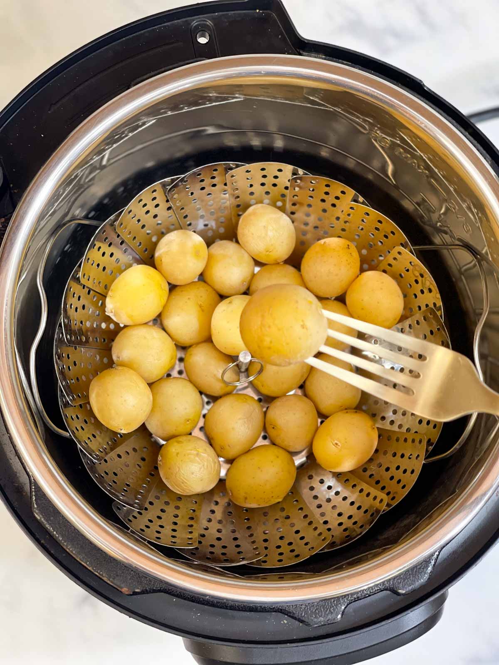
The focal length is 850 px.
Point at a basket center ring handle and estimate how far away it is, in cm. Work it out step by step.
Location: (243, 369)
Opposite edges: (223, 382), (258, 359)
Apparent size = √((258 - 223)² + (382 - 359)²) = 42 px
Physical size ≈ 2.2 cm
Depth = focal length · physical size / apparent size = 850 · 2.2 / 42 = 44.5 cm
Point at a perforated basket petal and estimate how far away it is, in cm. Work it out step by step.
Location: (340, 502)
Opposite edges: (298, 469), (371, 526)
Apparent size = √((371 - 298)² + (526 - 469)²) = 93 px
Physical size ≈ 4.8 cm
Depth = focal length · physical size / apparent size = 850 · 4.8 / 93 = 43.9 cm
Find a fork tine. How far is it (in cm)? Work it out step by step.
Location: (379, 332)
Opposite edges: (322, 312), (430, 349)
Apparent size = √((430 - 322)² + (349 - 312)²) = 114 px
Physical size ≈ 4.7 cm
Depth = focal length · physical size / apparent size = 850 · 4.7 / 114 = 35.0 cm
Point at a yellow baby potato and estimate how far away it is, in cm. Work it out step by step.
Location: (282, 324)
Opposite edges: (239, 324), (327, 324)
Apparent size = 327 - 239 = 88 px
Physical size ≈ 3.6 cm
Depth = focal length · physical size / apparent size = 850 · 3.6 / 88 = 34.8 cm
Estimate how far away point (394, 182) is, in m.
0.451
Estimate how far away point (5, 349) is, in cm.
37.9
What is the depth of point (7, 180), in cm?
41.0
